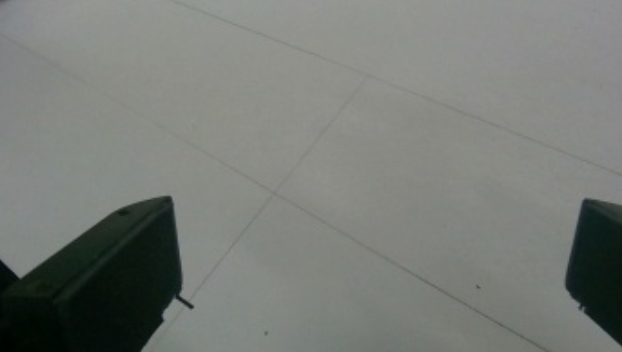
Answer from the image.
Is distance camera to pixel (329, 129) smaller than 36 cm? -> yes
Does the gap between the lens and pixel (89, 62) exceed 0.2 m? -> yes
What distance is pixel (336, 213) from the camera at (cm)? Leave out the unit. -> 20
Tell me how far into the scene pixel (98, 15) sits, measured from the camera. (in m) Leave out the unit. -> 0.32
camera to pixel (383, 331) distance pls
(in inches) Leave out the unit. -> 6
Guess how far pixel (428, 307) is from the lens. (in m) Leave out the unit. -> 0.17
